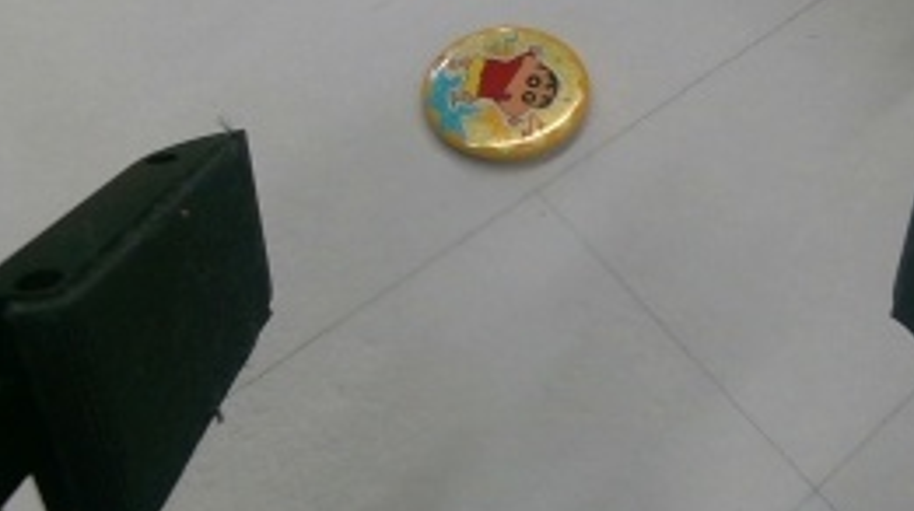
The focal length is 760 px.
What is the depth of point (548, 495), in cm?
15.6
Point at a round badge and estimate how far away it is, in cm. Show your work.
Location: (509, 78)
Edge pixels: (421, 94), (590, 94)
Size in pixels = 590 - 421 = 169 px
Real size ≈ 4.4 cm
Distance from the camera = focal length × real size / size in pixels = 760 × 4.4 / 169 = 19.8 cm
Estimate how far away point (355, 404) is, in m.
0.164
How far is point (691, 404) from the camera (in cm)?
16.5
